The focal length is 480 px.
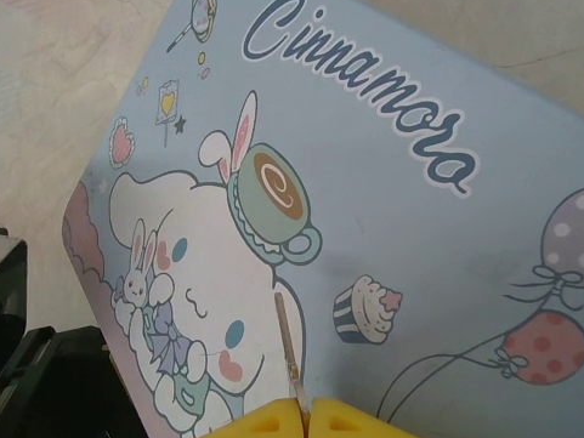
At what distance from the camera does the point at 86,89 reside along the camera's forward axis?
0.377m

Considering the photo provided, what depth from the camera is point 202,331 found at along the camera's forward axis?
13.1 centimetres

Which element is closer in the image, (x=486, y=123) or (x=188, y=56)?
(x=486, y=123)

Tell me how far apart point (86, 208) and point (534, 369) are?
0.165 m

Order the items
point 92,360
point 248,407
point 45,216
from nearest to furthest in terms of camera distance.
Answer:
point 248,407
point 92,360
point 45,216

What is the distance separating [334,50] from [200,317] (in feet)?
0.257

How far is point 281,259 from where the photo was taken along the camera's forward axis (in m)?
0.116

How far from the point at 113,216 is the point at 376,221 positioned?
109mm

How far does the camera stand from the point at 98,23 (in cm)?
38.6

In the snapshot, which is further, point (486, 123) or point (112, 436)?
point (112, 436)

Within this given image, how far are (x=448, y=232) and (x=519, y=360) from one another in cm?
2.6

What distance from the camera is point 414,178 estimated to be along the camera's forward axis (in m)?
0.097

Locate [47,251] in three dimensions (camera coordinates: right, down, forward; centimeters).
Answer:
(-18.9, 2.6, 36.8)

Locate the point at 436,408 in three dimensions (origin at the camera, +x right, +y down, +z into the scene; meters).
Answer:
(0.027, 0.035, 0.086)

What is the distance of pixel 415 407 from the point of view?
0.290ft

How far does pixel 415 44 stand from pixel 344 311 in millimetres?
59

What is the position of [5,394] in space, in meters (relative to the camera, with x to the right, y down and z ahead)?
(-0.104, 0.064, 0.169)

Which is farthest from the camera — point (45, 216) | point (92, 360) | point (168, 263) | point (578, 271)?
point (45, 216)

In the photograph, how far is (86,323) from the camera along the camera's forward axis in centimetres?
31.1

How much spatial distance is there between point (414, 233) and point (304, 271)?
0.029 meters

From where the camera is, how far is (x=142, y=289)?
15.2 centimetres

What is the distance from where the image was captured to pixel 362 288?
10.0 cm
